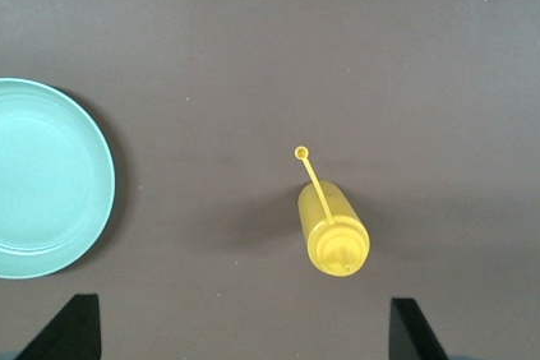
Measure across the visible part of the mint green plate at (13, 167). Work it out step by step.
True span: about 19.6 cm
Edges: (11, 79), (11, 277)
Span in pixels = 277 - 79 = 198 px
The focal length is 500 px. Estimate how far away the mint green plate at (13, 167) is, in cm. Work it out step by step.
Depth = focal length * true span / span in pixels = 500 * 19.6 / 198 = 49.5 cm
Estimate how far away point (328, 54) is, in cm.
49.8
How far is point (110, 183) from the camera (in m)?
0.48
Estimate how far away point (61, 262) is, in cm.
48.7
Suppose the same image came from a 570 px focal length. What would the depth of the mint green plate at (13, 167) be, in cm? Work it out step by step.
Depth = focal length * true span / span in pixels = 570 * 19.6 / 198 = 56.4 cm
